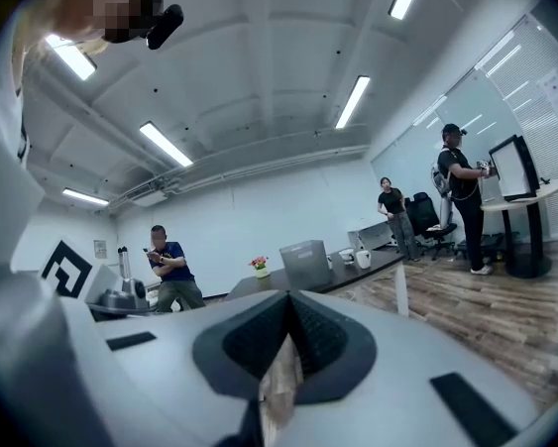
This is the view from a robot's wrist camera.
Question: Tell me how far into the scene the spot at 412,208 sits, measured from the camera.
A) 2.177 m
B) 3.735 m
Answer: A

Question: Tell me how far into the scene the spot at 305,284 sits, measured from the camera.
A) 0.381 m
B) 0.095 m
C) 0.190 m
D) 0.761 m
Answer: D

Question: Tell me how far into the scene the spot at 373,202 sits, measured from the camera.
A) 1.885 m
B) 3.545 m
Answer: B

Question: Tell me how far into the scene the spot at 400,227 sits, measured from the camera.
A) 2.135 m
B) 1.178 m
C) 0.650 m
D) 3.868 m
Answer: A

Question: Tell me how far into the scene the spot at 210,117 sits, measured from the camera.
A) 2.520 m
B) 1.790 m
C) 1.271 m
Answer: A

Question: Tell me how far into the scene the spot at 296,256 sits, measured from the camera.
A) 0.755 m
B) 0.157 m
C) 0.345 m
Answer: A

